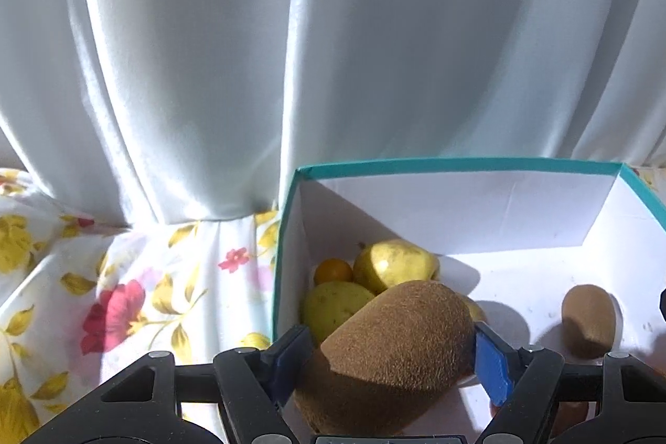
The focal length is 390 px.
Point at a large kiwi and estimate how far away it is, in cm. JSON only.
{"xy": [385, 360], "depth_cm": 11.5}
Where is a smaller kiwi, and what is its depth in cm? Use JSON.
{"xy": [589, 327], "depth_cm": 27.0}
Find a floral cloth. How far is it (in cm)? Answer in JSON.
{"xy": [124, 303], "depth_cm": 30.7}
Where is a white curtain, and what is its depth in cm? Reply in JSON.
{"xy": [385, 46], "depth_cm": 29.5}
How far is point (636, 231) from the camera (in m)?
0.297
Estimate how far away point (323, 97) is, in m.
0.307
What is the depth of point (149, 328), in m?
0.291
